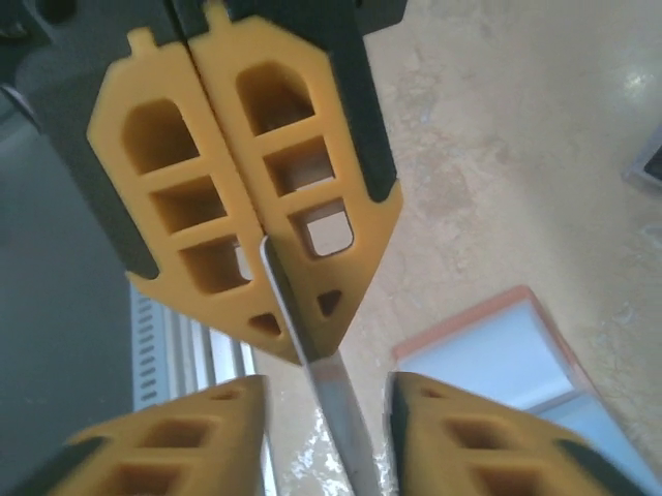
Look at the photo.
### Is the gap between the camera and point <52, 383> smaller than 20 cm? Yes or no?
no

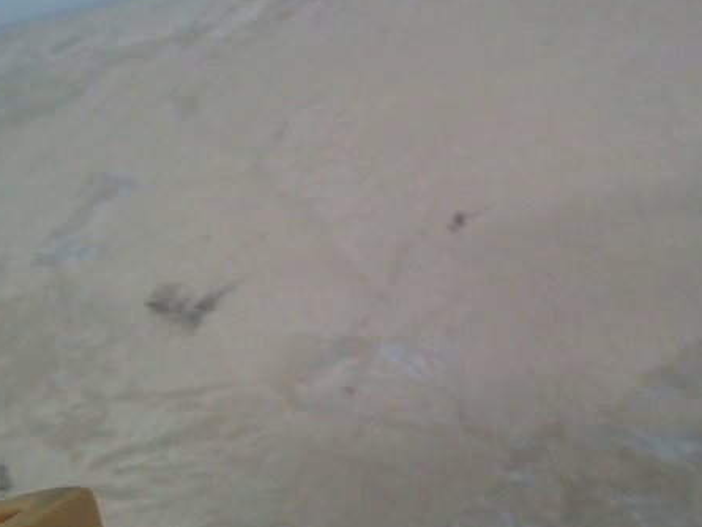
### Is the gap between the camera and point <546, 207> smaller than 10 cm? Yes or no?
no

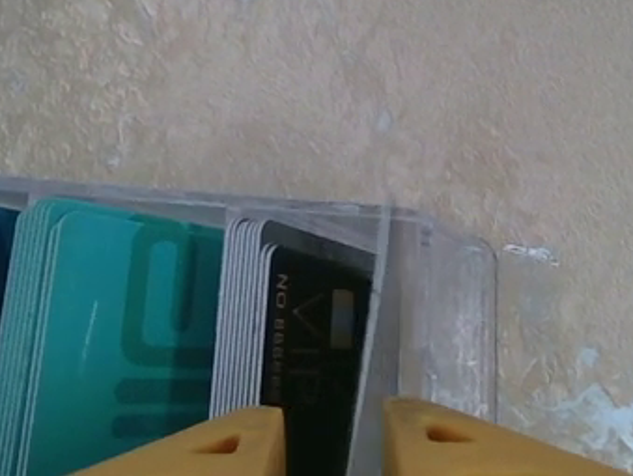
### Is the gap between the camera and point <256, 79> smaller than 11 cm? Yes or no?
no

